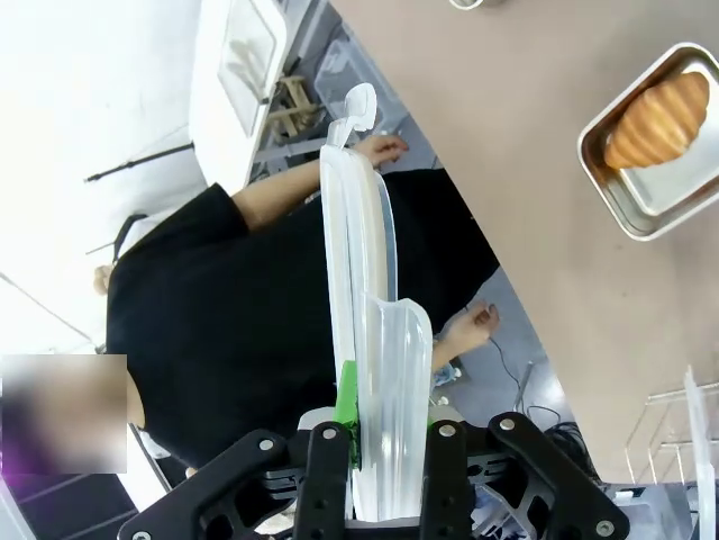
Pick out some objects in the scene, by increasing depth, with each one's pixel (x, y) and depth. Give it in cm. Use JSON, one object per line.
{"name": "croissant", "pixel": [657, 127], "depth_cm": 28.5}
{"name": "metal tray", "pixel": [646, 204], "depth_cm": 36.1}
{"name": "white table", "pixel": [503, 95], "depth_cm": 46.2}
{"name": "white table", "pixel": [225, 152], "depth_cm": 143.7}
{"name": "clear plastic storage box", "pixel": [345, 65], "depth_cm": 201.9}

